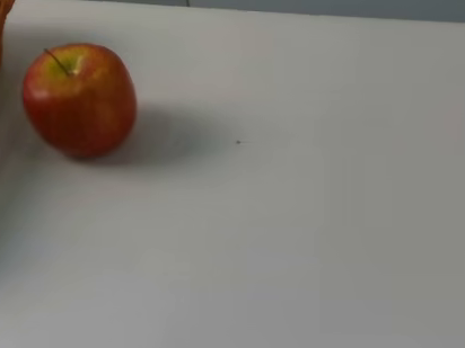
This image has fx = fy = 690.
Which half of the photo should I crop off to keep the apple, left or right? right
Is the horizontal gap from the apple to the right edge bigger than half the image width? yes
